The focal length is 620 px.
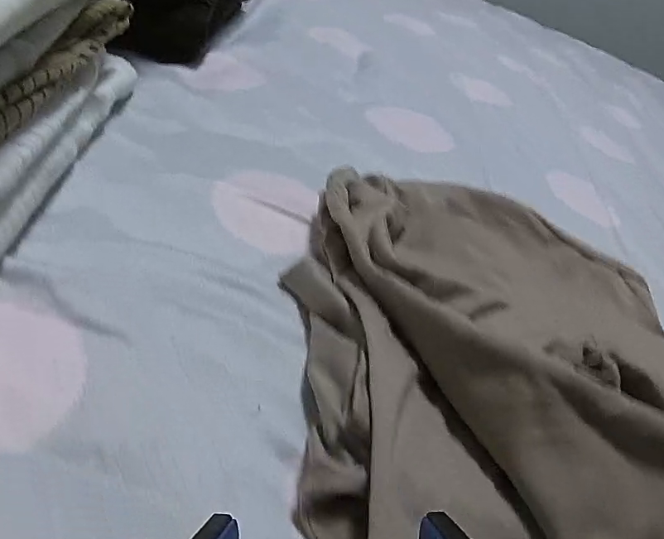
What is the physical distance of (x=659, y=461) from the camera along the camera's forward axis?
18.2 cm

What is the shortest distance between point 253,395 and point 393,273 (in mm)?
79

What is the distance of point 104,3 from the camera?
1.022 feet

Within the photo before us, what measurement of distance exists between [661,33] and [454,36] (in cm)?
150.1

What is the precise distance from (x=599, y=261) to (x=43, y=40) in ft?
1.079

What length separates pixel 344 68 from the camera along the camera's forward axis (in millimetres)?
549

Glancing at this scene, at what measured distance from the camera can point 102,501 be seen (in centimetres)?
18.4

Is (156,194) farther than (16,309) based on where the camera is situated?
Yes

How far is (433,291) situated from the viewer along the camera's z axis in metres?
0.259

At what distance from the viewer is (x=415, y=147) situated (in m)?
0.451

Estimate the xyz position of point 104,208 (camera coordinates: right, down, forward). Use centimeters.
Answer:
(-11.7, -3.5, 30.6)

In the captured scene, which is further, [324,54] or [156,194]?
[324,54]

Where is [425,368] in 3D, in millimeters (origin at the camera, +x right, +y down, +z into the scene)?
(36, 38, 234)

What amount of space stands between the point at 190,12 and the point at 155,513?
1.303 feet

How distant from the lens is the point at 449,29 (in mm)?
800

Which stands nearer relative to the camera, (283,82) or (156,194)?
(156,194)

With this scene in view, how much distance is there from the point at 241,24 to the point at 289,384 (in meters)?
0.455

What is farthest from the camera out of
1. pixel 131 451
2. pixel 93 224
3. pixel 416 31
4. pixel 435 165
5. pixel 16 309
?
pixel 416 31

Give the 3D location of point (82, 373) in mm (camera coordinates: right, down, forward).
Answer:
(-96, 37, 221)

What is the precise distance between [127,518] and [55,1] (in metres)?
0.241

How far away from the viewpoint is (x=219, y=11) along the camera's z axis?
510 millimetres

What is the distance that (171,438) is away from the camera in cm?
21.1

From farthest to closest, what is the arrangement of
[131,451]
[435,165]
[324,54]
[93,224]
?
[324,54], [435,165], [93,224], [131,451]
